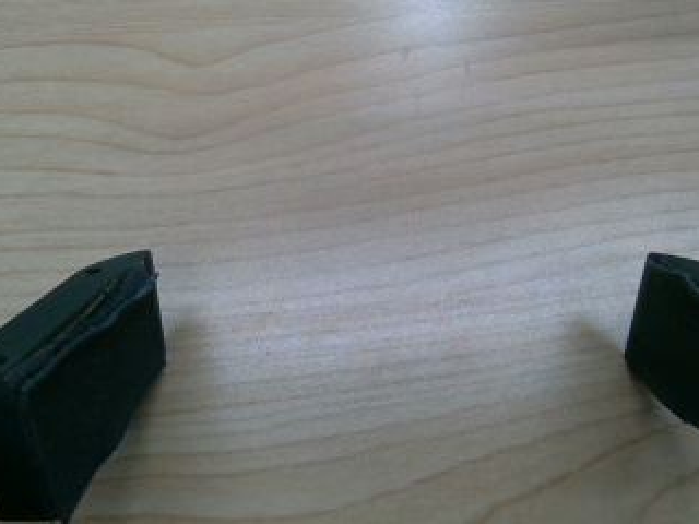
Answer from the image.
The point at column 564, row 134 vs the point at column 479, row 332: is the first one nearer the camera? (Y/N) N
Checking: how far is the point at column 407, row 239 from my camera right now, in centimetres? ~10.9 centimeters
Does the point at column 418, row 291 fall at a range of less than 7 centimeters from the camera? (Y/N) N
i need the depth for the point at column 496, row 376
[centimetres] ~9.6 centimeters
The point at column 684, row 210 from the point at column 418, row 291, distance, in centimetres? ~6.8 centimeters
closest to cam between the point at column 684, row 210 and the point at column 527, row 455? the point at column 527, row 455
